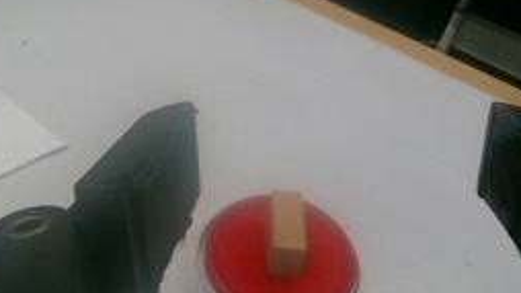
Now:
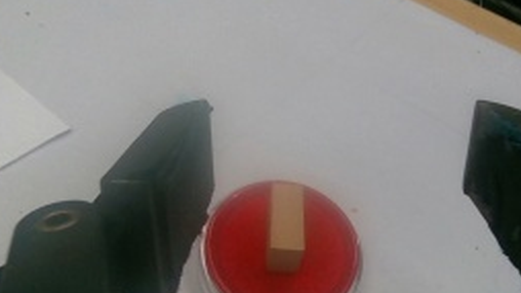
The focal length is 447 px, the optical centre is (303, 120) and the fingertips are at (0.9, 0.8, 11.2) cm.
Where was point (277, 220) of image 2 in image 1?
[279, 221]
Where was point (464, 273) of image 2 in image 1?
[458, 287]
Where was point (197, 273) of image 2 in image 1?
[195, 278]
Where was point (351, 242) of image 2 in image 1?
[349, 253]
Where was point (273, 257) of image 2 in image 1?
[274, 260]
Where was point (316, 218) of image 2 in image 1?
[314, 227]
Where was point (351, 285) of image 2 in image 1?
[351, 291]
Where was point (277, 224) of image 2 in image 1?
[279, 225]
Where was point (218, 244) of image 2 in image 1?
[217, 249]
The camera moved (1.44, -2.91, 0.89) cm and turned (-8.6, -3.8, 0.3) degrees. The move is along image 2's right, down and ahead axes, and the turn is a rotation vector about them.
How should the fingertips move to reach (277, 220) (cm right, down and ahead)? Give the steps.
Same point in image 1: (279, 221)
Lens distortion: small
Corrected for the turn = (279, 221) rotated by (8.6, 3.8, -0.3) degrees = (309, 152)
Shift in y = 152 - 220 = -68 px
Pixels from centre = 152 - 120 = 32 px
Depth = (focal length × move down - pixels from centre × move ahead) / shift = (447 × (-2.91) - 32 × 0.89) / (-68) = (-1300.77 - 28.48) / (-68) = -1329.25 / (-68) = 19.5 cm
Right of the camera = (x - centre x) × depth / focal length = (277 - 303) × 19.5 / 447 = -1.1 cm
Down from the camera = (y - centre y) × depth / focal length = (220 - 120) × 19.5 / 447 = 4.4 cm
From the fingertips = (right, down, depth) - fingertips = (-1.1, 4.4, 19.5) - (0.9, 0.8, 11.2) = (-2.0, 3.6, 8.3) cm
Between the fingers? no
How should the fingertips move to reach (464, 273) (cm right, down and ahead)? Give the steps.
Same point in image 1: (458, 287)
Lens distortion: small
Corrected for the turn = (458, 287) rotated by (8.6, 3.8, -0.3) degrees = (485, 216)
Shift in y = 216 - 273 = -57 px
Pixels from centre = 216 - 120 = 96 px
Depth = (focal length × move down - pixels from centre × move ahead) / shift = (447 × (-2.91) - 96 × 0.89) / (-57) = (-1300.77 - 85.44) / (-57) = -1386.21 / (-57) = 24.3 cm
Right of the camera = (x - centre x) × depth / focal length = (464 - 303) × 24.3 / 447 = 8.8 cm
Down from the camera = (y - centre y) × depth / focal length = (273 - 120) × 24.3 / 447 = 8.3 cm
From the fingertips = (right, down, depth) - fingertips = (8.8, 8.3, 24.3) - (0.9, 0.8, 11.2) = (7.9, 7.5, 13.1) cm
Between the fingers? no
